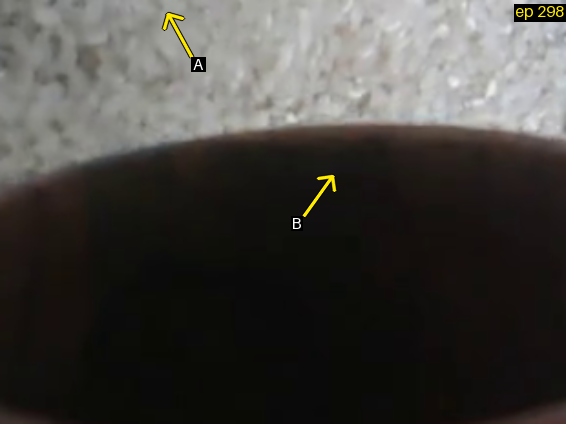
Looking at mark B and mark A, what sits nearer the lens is mark B.
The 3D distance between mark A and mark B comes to three inches.
